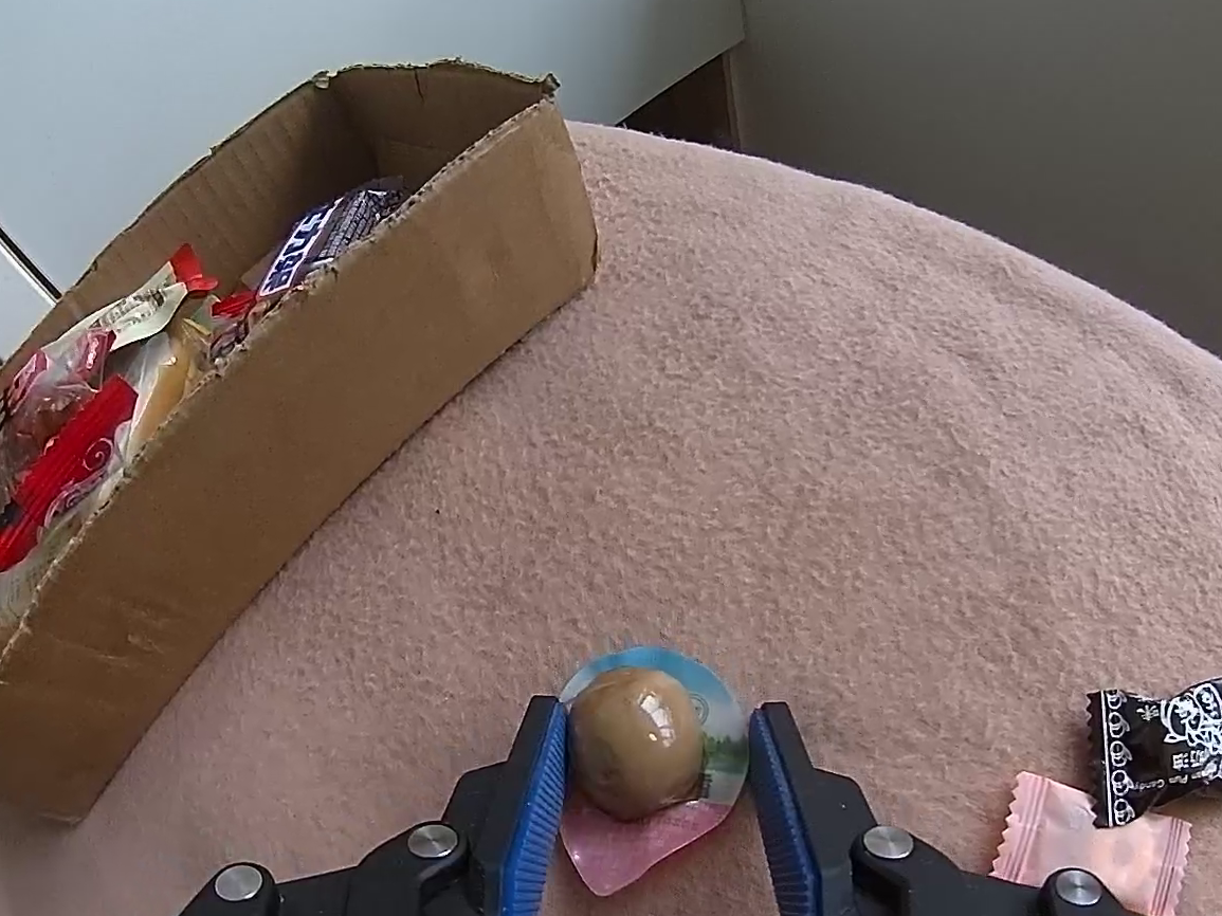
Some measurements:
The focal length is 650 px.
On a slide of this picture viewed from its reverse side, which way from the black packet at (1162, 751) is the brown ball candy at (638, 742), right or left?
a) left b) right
b)
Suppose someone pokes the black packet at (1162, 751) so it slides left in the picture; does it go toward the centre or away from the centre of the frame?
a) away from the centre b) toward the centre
b)
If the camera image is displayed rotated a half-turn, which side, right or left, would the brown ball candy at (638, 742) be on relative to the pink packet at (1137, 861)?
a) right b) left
a)
